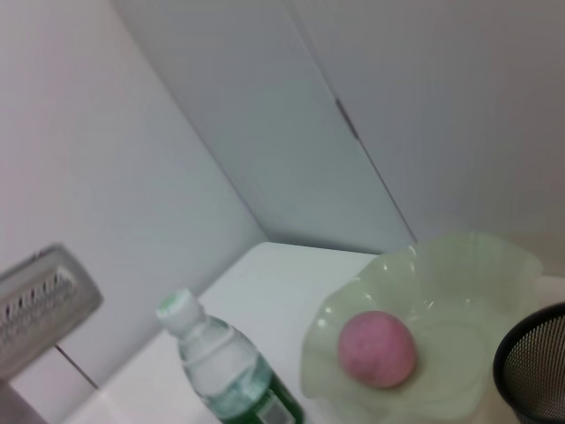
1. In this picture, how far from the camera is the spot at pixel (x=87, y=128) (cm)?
Around 78 cm
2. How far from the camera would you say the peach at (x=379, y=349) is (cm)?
Around 44 cm
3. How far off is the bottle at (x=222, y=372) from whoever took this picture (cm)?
Around 41 cm
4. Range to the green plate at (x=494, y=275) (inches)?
Around 18 in
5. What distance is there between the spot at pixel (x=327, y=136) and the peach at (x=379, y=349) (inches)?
Around 10 in
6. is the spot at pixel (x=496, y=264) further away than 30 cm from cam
Yes
